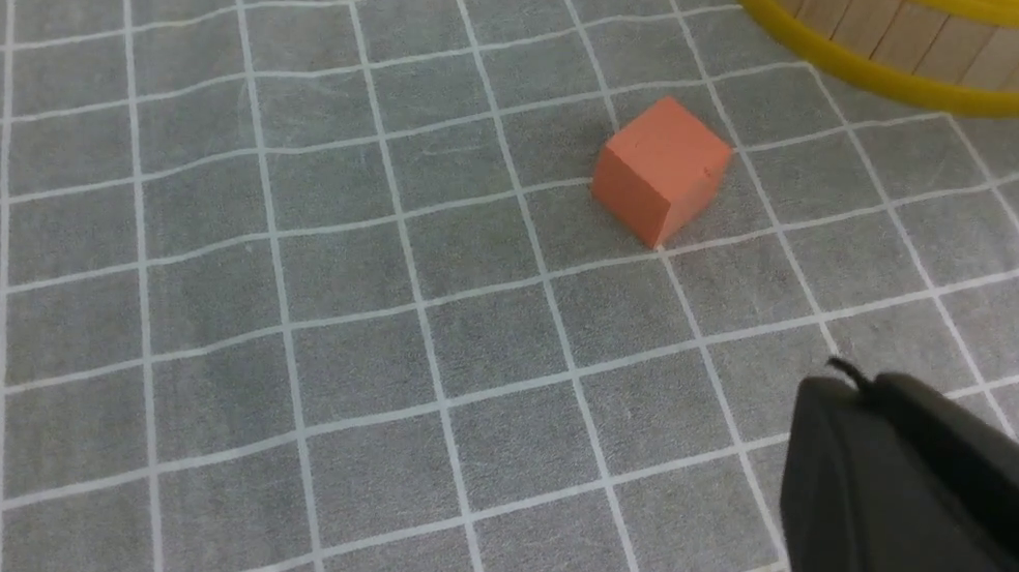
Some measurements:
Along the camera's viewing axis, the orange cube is 34 cm out.
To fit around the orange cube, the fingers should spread 5 cm.
